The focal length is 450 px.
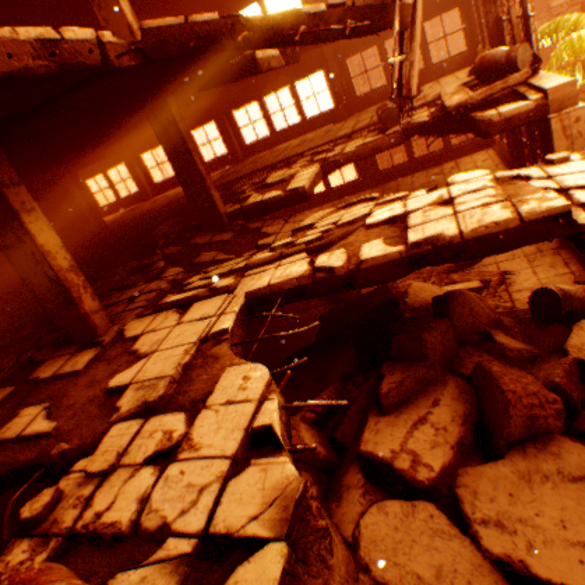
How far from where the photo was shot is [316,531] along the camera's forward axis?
2.32 m

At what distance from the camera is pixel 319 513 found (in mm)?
2409

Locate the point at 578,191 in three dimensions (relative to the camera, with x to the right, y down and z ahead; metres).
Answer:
(3.19, -1.11, 5.17)

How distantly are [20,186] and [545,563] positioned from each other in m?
6.97

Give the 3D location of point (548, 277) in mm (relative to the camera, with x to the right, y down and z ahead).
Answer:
(4805, -263, 8608)

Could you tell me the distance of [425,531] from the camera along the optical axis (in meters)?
4.28

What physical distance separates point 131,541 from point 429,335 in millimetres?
4144

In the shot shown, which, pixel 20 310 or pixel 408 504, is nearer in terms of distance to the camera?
pixel 408 504

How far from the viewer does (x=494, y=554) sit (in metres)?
4.06

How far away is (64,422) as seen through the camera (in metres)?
4.37

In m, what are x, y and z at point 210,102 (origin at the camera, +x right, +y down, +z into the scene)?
(-3.30, -7.47, 18.01)

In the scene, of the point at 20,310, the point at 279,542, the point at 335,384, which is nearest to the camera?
the point at 279,542

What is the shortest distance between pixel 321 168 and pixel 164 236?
438cm

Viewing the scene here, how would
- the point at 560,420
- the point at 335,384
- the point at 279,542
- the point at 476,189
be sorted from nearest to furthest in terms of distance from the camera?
the point at 279,542 < the point at 560,420 < the point at 476,189 < the point at 335,384

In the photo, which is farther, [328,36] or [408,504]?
[328,36]

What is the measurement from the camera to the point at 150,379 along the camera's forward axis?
4.37 meters

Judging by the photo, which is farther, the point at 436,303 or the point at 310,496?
the point at 436,303

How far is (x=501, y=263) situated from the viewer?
31.9ft

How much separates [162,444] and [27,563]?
110cm

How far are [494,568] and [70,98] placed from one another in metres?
6.48

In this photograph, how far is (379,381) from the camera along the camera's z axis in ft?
19.7

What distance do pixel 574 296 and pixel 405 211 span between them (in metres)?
3.16

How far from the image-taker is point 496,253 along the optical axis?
4.73m
